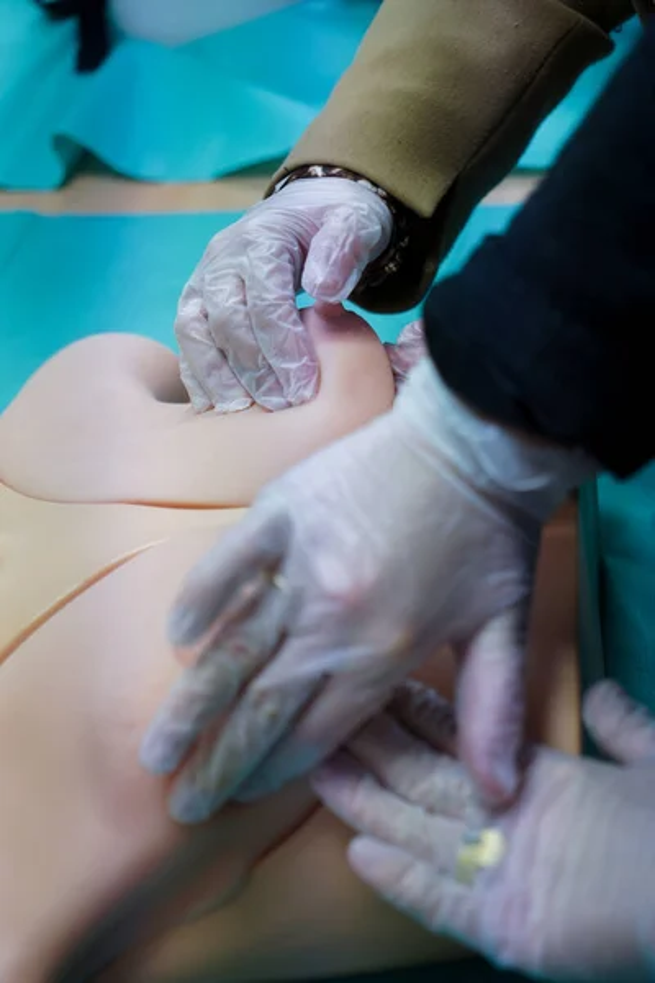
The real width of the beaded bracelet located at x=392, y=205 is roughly 60 mm.
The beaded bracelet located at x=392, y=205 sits 584 mm from the camera.
